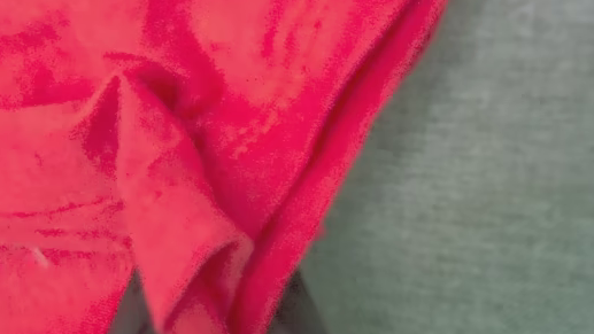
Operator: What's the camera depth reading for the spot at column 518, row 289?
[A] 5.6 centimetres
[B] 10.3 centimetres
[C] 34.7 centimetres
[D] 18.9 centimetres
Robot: [B]
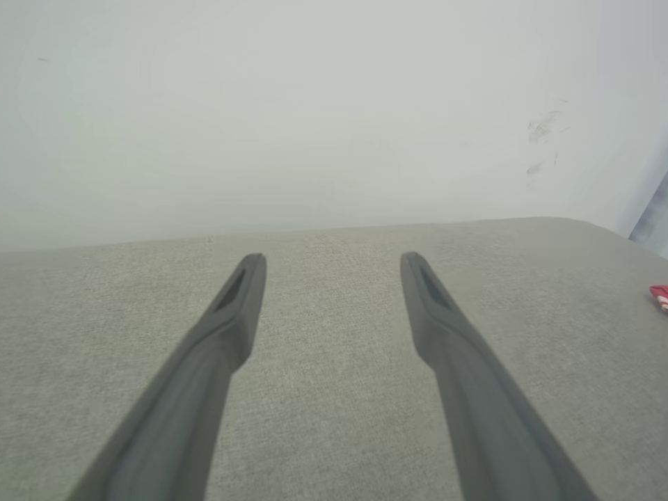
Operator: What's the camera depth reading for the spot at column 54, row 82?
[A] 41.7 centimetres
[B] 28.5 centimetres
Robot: [A]
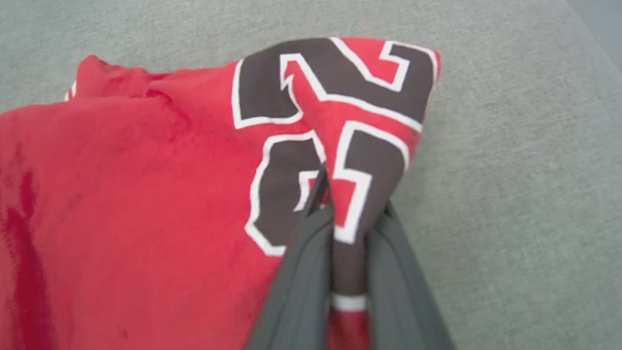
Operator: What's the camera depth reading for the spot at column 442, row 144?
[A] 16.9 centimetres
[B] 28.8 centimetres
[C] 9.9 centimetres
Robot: [A]
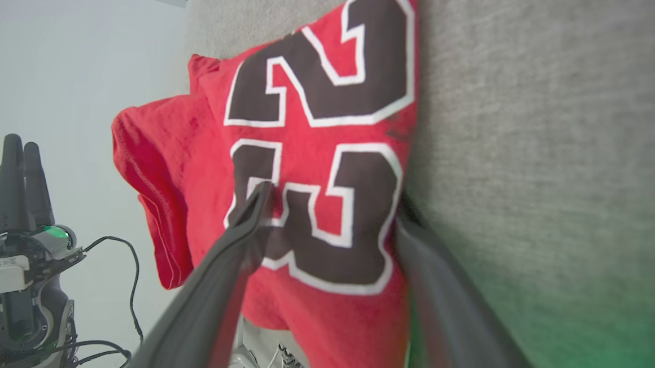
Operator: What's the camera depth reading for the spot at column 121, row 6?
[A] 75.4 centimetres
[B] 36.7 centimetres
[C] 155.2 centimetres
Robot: [A]
